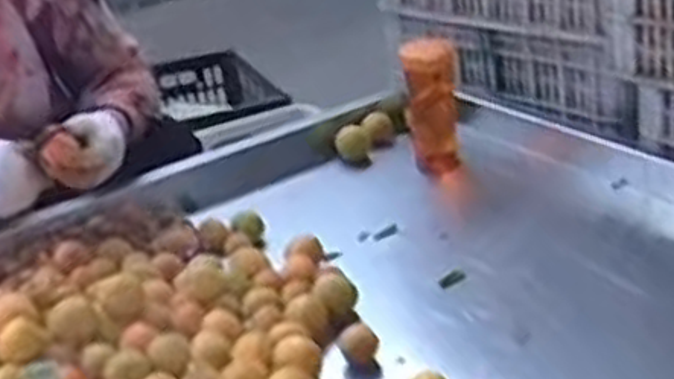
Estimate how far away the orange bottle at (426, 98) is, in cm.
137.9
